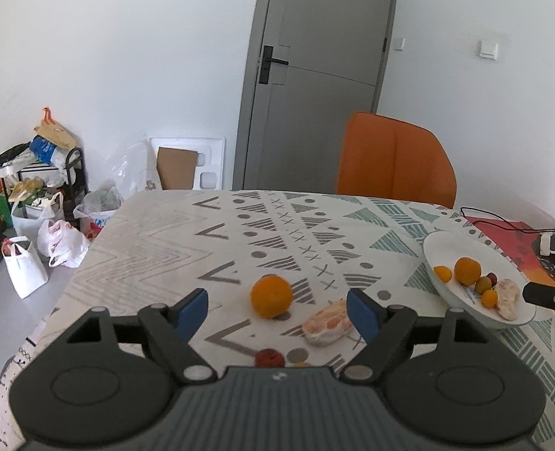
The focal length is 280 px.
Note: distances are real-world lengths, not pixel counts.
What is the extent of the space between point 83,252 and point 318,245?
4.263 ft

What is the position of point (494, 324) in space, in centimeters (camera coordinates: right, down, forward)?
(24.5, 11.1, 22.3)

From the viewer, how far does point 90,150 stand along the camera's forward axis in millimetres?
1389

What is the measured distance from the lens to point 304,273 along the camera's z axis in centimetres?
30.1

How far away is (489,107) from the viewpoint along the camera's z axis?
810 millimetres

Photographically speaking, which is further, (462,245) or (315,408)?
(462,245)

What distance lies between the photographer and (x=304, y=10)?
1242mm

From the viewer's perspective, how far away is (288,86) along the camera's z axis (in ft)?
4.87

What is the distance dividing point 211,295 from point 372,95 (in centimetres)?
177.3

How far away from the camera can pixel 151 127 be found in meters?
1.44

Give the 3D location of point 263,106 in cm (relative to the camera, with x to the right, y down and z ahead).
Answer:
(-8.2, -70.4, 152.0)

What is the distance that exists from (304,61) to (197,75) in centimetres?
62.9

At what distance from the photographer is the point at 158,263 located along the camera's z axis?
11.32 inches

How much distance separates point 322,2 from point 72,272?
6.794 ft

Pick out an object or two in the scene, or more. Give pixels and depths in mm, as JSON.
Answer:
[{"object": "tablecloth", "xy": [164, 247], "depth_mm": 314}, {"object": "loose orange", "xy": [271, 296], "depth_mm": 238}]

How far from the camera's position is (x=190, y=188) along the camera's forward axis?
1.62 metres

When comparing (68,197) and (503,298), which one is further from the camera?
(68,197)
